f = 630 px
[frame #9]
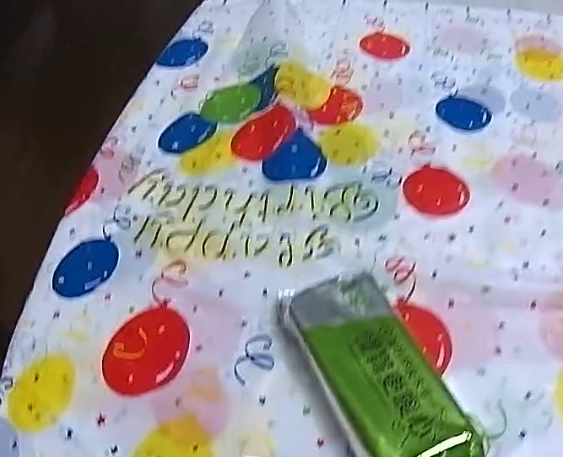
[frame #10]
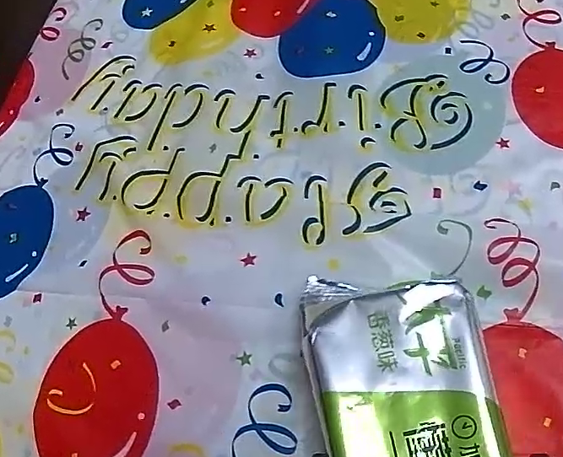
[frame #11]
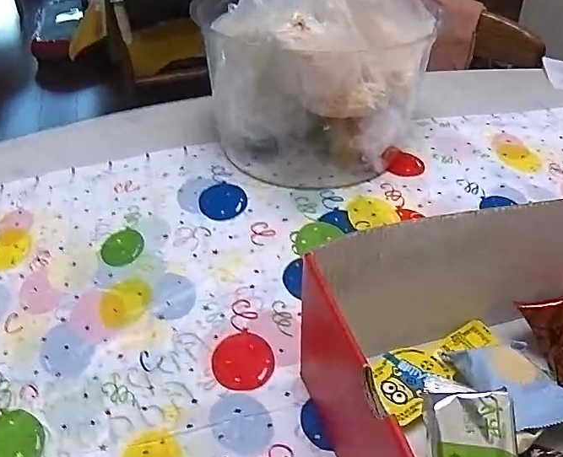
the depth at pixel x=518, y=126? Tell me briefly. The z-distance from the camera to pixel x=518, y=126 is 67.2 centimeters.
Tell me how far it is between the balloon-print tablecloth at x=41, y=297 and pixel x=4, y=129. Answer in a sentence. Going straight from the balloon-print tablecloth at x=41, y=297 to pixel x=4, y=129 covers 193.5 centimeters.
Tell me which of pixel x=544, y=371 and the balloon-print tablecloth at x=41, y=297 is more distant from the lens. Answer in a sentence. Between pixel x=544, y=371 and the balloon-print tablecloth at x=41, y=297, the greater distance from the camera belongs to the balloon-print tablecloth at x=41, y=297.
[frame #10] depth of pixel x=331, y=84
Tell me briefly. The camera depth at pixel x=331, y=84 is 22.1 centimeters.
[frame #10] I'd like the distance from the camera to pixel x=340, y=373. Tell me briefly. The range from the camera to pixel x=340, y=373 is 14.6 centimeters.
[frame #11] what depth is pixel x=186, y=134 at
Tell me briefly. The distance between the lens and pixel x=186, y=134 is 64.9 centimeters.
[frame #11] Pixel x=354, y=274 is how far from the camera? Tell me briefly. Pixel x=354, y=274 appears at a camera distance of 37.0 centimeters.
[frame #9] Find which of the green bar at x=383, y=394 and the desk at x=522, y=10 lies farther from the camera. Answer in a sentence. Checking the green bar at x=383, y=394 against the desk at x=522, y=10, the farther from the camera turns out to be the desk.
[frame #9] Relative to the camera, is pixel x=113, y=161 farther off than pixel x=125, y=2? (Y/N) N.
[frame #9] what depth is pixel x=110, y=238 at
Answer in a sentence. The estimated depth of pixel x=110, y=238 from the camera is 36.4 centimeters.
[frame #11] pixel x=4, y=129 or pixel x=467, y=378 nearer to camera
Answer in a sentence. Comparing pixel x=4, y=129 with pixel x=467, y=378, the nearer to the camera is pixel x=467, y=378.
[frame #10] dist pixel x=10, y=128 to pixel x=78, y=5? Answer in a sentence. The real-world distance between pixel x=10, y=128 and pixel x=78, y=5 is approximately 7.0 centimeters.
